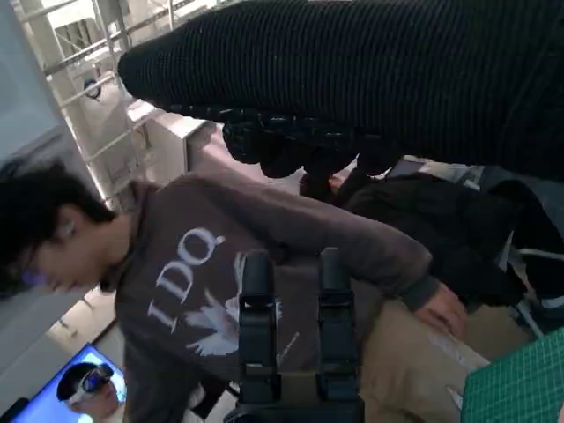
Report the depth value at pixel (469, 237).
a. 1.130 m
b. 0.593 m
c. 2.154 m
a
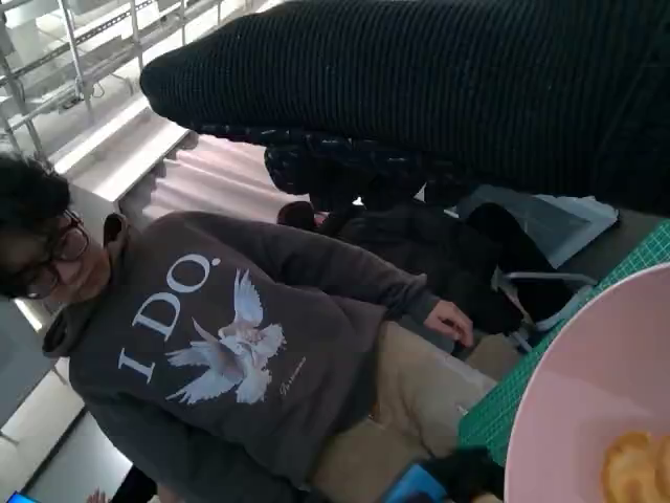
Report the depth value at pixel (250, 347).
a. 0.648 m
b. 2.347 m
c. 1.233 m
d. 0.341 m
a
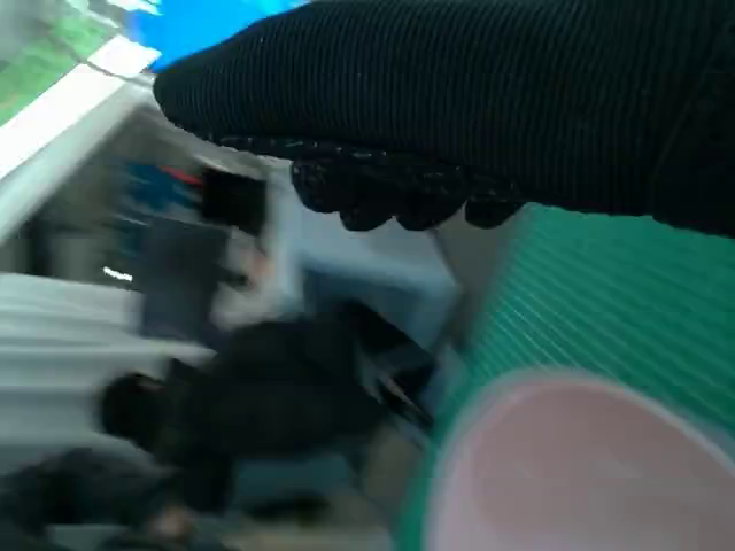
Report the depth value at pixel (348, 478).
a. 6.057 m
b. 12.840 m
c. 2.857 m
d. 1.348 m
d
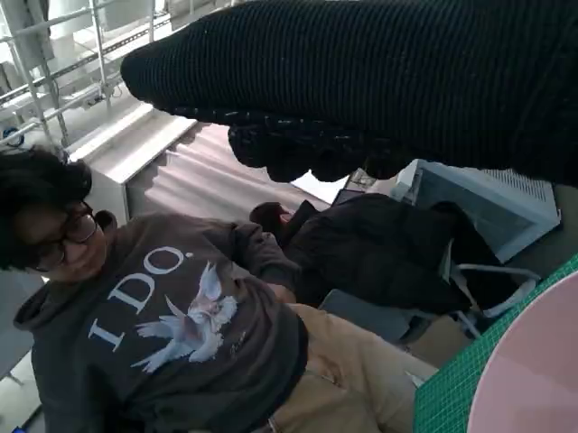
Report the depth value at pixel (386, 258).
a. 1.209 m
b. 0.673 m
a
